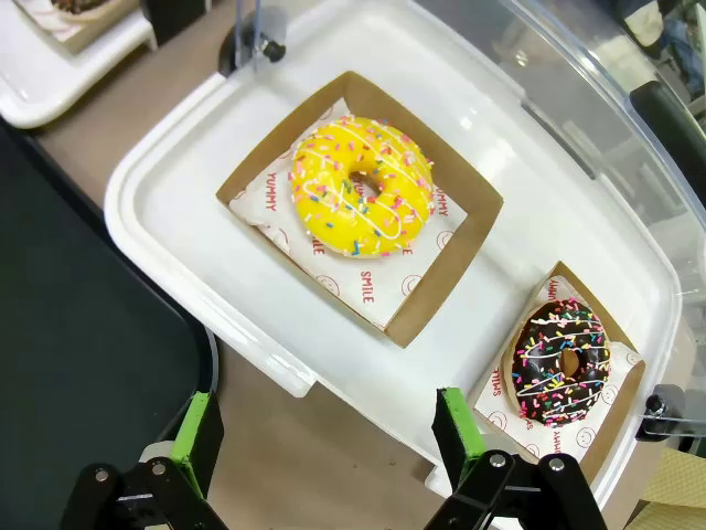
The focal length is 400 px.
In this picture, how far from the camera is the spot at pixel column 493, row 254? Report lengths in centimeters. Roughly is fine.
28 centimeters.

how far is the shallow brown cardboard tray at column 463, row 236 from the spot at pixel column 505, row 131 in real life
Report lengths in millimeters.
111 millimeters.

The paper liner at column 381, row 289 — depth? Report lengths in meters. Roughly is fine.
0.26 meters.

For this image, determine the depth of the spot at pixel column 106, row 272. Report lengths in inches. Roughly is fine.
10 inches.

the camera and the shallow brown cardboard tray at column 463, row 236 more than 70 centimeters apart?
No.

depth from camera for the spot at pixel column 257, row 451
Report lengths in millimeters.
231 millimeters.

